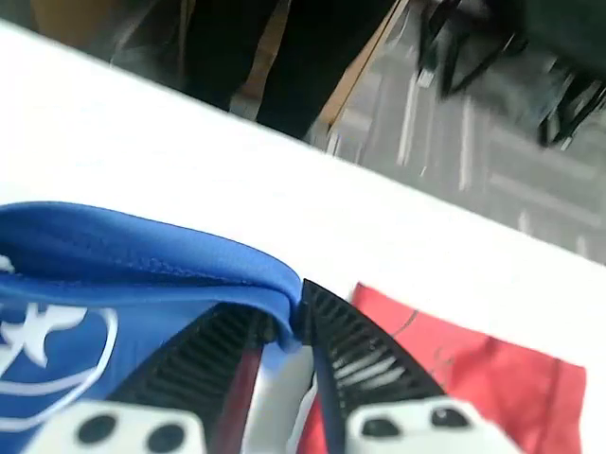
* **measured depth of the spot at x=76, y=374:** 23.9 centimetres
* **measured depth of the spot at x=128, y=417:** 7.4 centimetres
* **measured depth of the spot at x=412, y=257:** 37.6 centimetres
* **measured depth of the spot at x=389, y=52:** 166.9 centimetres
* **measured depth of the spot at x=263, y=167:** 37.7 centimetres
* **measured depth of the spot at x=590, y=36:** 132.7 centimetres
